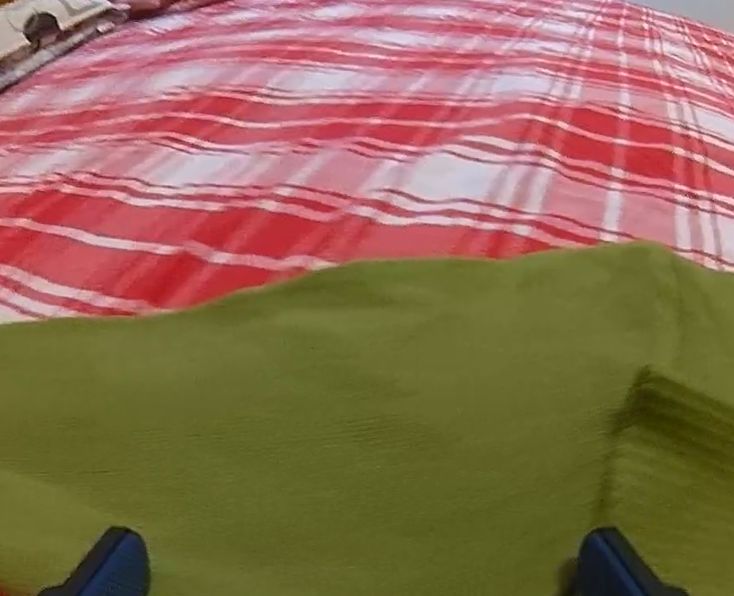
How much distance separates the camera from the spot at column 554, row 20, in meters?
about 0.635 m
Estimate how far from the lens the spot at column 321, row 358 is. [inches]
about 6.5 in
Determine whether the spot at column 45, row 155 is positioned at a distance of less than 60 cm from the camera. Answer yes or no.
yes
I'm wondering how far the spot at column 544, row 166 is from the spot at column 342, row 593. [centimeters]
about 24.5 cm
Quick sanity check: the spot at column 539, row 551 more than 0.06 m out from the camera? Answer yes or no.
yes
